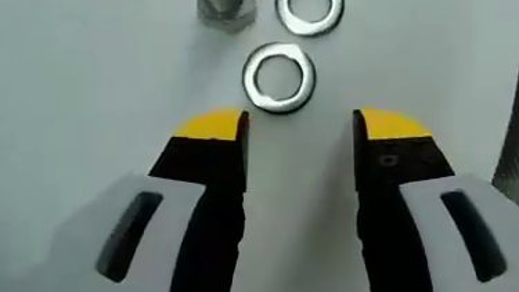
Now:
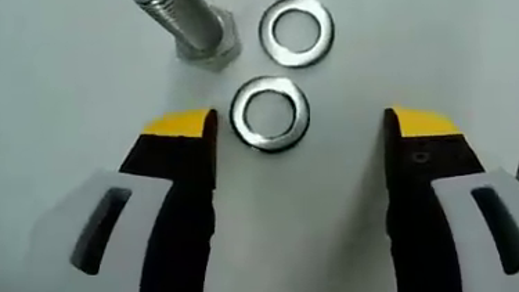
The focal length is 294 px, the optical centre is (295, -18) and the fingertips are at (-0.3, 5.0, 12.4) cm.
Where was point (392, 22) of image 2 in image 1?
[396, 5]
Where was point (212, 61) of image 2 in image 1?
[229, 23]
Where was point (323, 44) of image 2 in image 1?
[333, 17]
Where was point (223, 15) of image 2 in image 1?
out of view
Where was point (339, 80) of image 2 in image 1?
[345, 52]
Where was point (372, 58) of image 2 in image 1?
[376, 35]
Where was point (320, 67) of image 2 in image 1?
[328, 37]
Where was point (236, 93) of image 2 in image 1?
[249, 56]
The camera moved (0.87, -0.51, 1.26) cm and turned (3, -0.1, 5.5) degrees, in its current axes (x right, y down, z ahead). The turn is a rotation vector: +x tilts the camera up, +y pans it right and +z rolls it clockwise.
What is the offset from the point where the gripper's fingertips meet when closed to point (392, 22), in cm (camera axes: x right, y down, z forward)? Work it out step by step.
Same point in image 1: (396, 5)
Lens distortion: too large to triangulate
Estimated depth ~ 14.3 cm
Right of the camera ~ 4.9 cm
Down from the camera ~ 2.1 cm
From the fingertips = (right, down, depth) - fingertips = (4.9, 2.1, 14.3) - (-0.3, 5.0, 12.4) = (5.2, -2.9, 1.9) cm
Between the fingers? no
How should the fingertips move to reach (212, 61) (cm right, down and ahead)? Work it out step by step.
Same point in image 1: (229, 23)
Lens distortion: too large to triangulate
Estimated depth ~ 13.5 cm
Right of the camera ~ -4.1 cm
Down from the camera ~ 3.9 cm
From the fingertips = (right, down, depth) - fingertips = (-4.1, 3.9, 13.5) - (-0.3, 5.0, 12.4) = (-3.8, -1.1, 1.1) cm
Between the fingers? maybe
